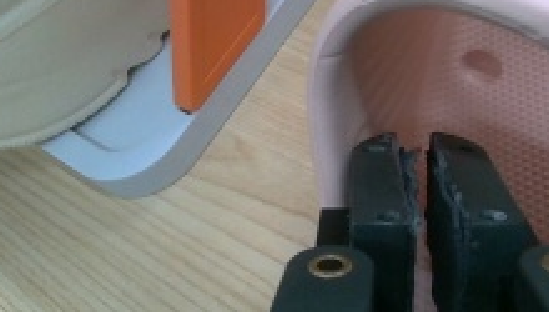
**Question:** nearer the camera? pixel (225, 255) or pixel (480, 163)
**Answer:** Pixel (480, 163)

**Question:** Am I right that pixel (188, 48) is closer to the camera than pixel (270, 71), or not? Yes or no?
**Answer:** Yes

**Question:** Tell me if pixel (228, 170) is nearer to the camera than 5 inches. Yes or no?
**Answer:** No

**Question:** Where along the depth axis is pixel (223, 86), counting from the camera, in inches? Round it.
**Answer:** Around 7 inches

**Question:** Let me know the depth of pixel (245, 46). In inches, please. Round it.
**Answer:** Around 7 inches

